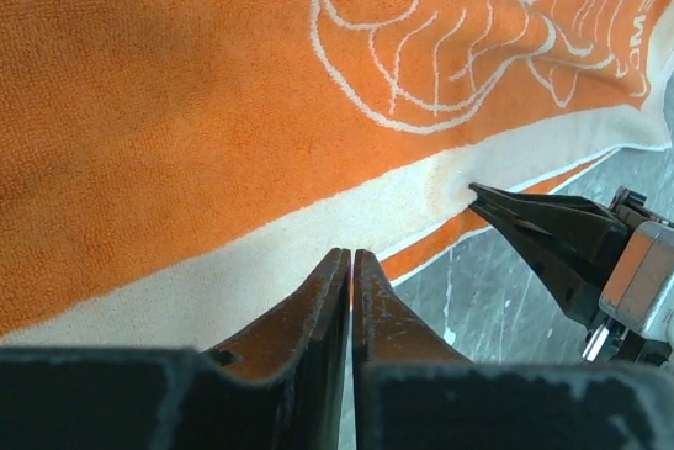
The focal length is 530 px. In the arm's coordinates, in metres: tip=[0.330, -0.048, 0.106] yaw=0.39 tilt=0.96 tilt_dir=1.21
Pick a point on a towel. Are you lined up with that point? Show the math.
Towel: at (147, 125)
Spot straight below the gripper: (198, 197)
Error right in the picture ≈ -0.018 m
Error up in the picture ≈ 0.030 m
Picture right, in the arm's axes = (cos(yaw), sin(yaw)) = (cos(0.39), sin(0.39)) = (0.925, 0.380)
Picture up, in the arm's axes = (-sin(yaw), cos(yaw)) = (-0.380, 0.925)
Move = error right × picture right + error up × picture up = -0.018 × (0.925, 0.380) + 0.030 × (-0.380, 0.925) = (-0.028, 0.021) m
Target = tip + move = (0.330, -0.048) + (-0.028, 0.021) = (0.302, -0.027) m
Length of the move = √((-0.028)² + 0.021²) = 0.035 m
Lined up (within 0.02 m)? 0.035 ≥ 0.02, so no
